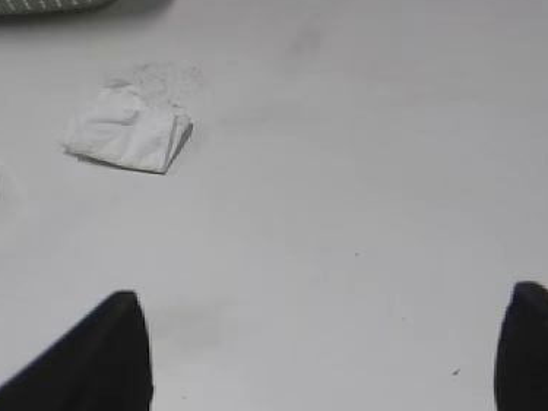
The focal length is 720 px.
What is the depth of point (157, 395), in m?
0.33
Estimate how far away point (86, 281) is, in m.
0.37
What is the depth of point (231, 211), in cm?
39.9
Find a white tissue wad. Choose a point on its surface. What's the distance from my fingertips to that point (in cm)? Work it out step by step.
Where the fingertips would meet: at (328, 347), depth ≈ 12.1 cm
White tissue wad: at (129, 132), depth ≈ 42.5 cm
Ahead = object depth - fingertip depth = 42.5 - 12.1 = 30.4 cm
Right of the fingertips ≈ -12.0 cm
Down from the fingertips ≈ -6.4 cm
Total distance = √(ahead² + right² + down²) = √(30.4² + (-12.0)² + (-6.4)²) = 33.3 cm
